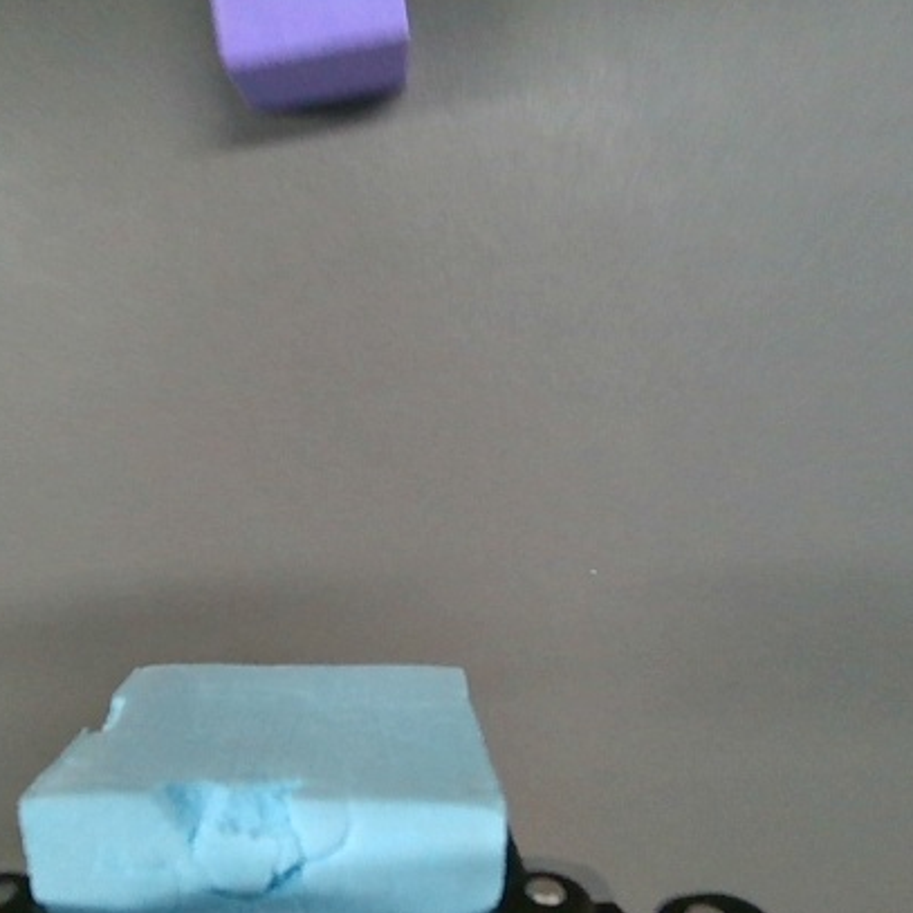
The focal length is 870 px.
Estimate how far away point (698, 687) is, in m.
0.368
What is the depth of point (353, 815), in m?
0.121
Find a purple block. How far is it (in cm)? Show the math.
Location: (306, 41)
Edge pixels: (218, 42), (407, 42)
Size in the image = 407 − 218 = 189 px
Actual size ≈ 6.1 cm
Distance from the camera = focal length × actual size ÷ size in the image = 870 × 6.1 ÷ 189 = 28.1 cm
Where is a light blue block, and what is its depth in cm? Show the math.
Location: (265, 855)
Edge pixels: (28, 859), (503, 859)
Size in the image = 503 − 28 = 475 px
Actual size ≈ 6.8 cm
Distance from the camera = focal length × actual size ÷ size in the image = 870 × 6.8 ÷ 475 = 12.5 cm
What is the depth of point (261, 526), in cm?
36.8
